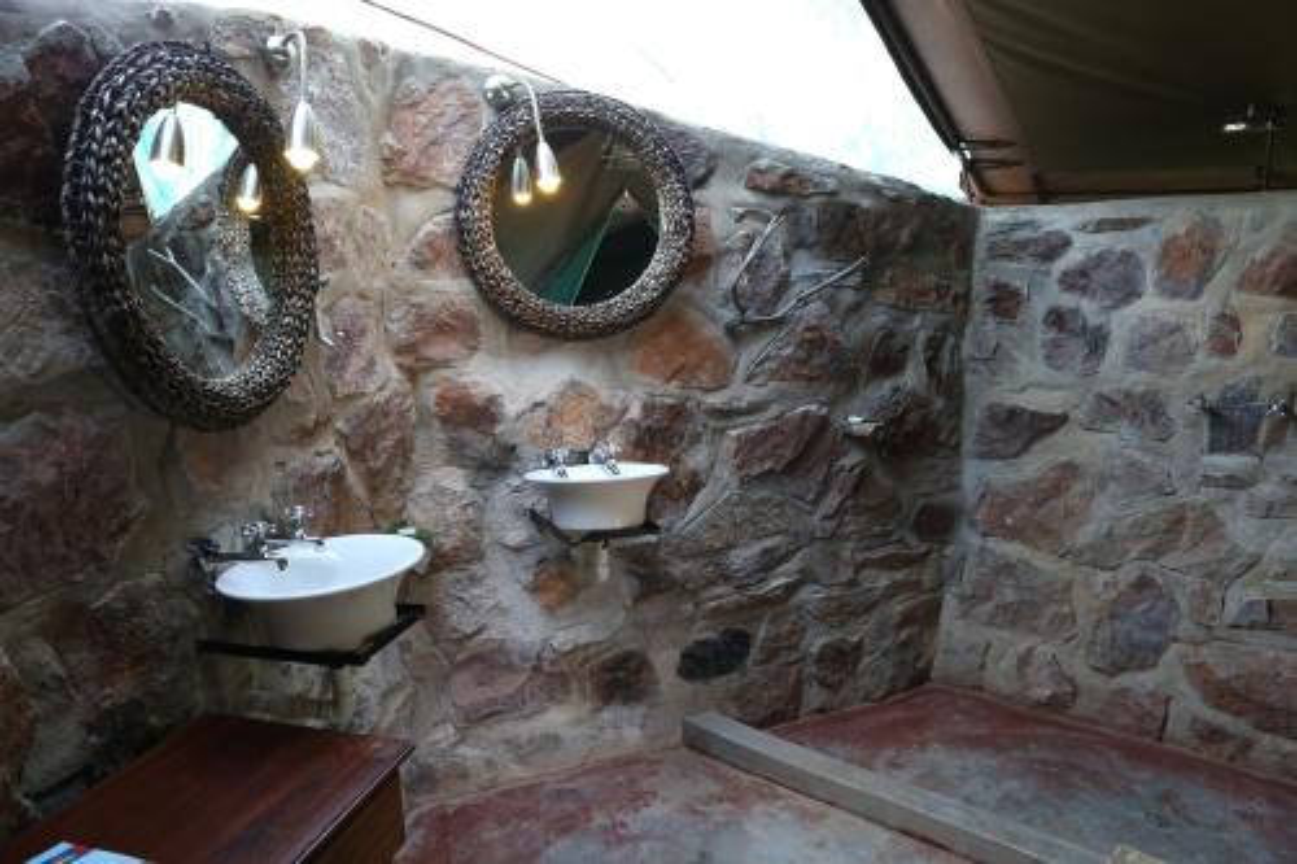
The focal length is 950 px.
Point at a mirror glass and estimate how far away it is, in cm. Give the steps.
Position in the image: (195, 242)
Opposite edges: (172, 110), (219, 377)
Apparent size = sqrt((219 - 172)**2 + (377 - 110)**2) = 271 px
Actual size ~ 48.2 cm
Distance from the camera = focal length * actual size / apparent size = 950 * 48.2 / 271 = 169.0 cm
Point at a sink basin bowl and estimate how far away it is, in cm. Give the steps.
Position in the image: (322, 590)
Opposite edges: (221, 595), (421, 559)
Apparent size = sqrt((421 - 221)**2 + (595 - 559)**2) = 203 px
Actual size ~ 35.5 cm
Distance from the camera = focal length * actual size / apparent size = 950 * 35.5 / 203 = 166.1 cm
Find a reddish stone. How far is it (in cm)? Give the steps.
Position in the image: (1168, 543)
Opposite edges: (1088, 538), (1256, 556)
Apparent size = sqrt((1256 - 1088)**2 + (556 - 538)**2) = 169 px
Actual size ~ 48.0 cm
Distance from the camera = focal length * actual size / apparent size = 950 * 48.0 / 169 = 269.8 cm
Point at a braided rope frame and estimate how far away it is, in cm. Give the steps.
Position in the image: (105, 240)
Opposite edges: (146, 42), (224, 426)
Apparent size = sqrt((224 - 146)**2 + (426 - 42)**2) = 392 px
Actual size ~ 63.4 cm
Distance from the camera = focal length * actual size / apparent size = 950 * 63.4 / 392 = 153.6 cm
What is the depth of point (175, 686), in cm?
163.5
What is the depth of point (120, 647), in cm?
153.8
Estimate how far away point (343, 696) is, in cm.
201.9
